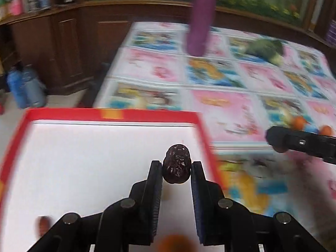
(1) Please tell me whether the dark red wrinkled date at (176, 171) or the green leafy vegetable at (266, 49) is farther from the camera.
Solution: green leafy vegetable
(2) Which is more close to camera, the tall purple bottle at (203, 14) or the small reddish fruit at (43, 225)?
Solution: small reddish fruit
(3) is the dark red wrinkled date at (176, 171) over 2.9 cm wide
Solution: no
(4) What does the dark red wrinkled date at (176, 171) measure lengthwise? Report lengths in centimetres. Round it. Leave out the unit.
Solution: 3
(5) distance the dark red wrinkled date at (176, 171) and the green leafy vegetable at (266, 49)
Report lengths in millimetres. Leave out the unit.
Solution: 540
